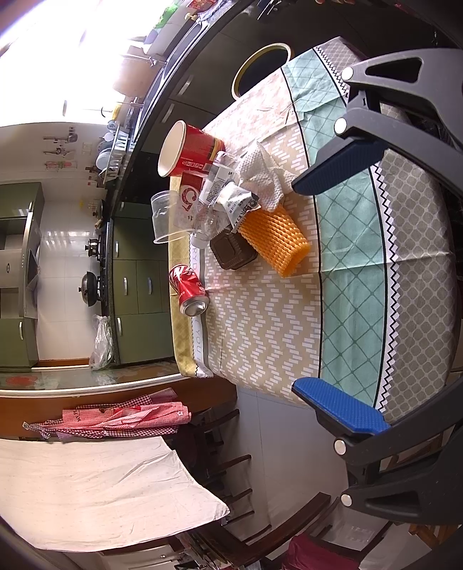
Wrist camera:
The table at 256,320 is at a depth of 33.7 centimeters.
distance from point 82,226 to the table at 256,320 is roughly 232.2 centimeters
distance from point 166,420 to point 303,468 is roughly 91.4 centimeters
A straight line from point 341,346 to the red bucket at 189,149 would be 39.9 centimeters long.
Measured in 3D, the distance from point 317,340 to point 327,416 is 18.8 centimeters.
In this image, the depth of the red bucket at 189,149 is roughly 34.1 centimeters.
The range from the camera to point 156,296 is 179.2 centimeters.
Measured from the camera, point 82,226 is 184.7 centimeters away.
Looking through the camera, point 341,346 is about 22.4 centimeters away.
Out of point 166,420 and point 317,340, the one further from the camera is point 166,420.
